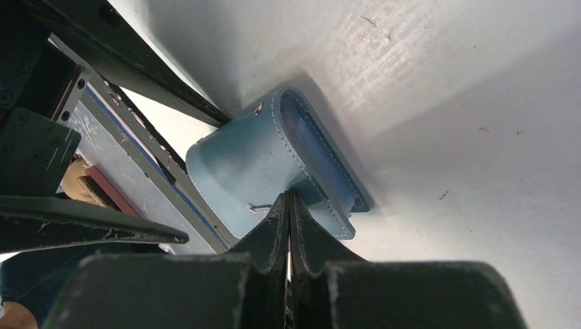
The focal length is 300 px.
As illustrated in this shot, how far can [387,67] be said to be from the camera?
0.321 feet

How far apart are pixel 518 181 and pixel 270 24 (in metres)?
0.105

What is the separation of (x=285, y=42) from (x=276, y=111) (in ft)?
0.091

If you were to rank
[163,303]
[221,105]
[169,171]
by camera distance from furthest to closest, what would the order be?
[169,171] > [221,105] > [163,303]

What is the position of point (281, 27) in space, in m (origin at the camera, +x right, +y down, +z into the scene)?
(-0.005, -0.054, 0.115)

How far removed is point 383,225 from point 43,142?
17.4 cm

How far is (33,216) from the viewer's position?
116mm

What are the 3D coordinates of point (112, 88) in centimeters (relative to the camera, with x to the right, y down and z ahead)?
(-17.7, -7.4, 28.6)

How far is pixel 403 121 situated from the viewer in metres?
0.106

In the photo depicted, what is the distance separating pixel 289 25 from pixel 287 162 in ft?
0.182

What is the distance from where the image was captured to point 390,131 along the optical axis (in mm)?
112

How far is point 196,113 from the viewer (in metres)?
0.167

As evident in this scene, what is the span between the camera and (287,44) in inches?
4.65

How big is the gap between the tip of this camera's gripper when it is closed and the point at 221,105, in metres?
0.072

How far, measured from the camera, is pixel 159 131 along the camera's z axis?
0.898 ft

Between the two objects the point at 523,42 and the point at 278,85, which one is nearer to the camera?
the point at 523,42

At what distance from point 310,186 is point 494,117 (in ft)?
0.238

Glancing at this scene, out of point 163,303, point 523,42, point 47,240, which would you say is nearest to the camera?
point 163,303

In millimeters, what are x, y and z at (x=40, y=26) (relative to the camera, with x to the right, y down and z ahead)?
(-105, -58, 122)

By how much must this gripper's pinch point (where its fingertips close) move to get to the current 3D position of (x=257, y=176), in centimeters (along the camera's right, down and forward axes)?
(-1.7, -1.1, 0.1)

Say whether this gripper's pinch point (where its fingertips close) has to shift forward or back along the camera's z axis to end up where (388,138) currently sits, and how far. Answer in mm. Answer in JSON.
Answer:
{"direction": "back", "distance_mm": 35}

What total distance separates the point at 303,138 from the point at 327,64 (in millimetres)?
32

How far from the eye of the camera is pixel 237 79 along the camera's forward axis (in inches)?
5.97

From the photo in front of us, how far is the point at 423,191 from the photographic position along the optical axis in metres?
0.119

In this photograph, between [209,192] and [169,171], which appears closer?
[209,192]

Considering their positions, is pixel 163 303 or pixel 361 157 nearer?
pixel 163 303

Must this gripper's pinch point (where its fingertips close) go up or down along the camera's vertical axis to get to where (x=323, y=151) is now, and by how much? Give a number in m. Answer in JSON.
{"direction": "up", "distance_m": 0.023}
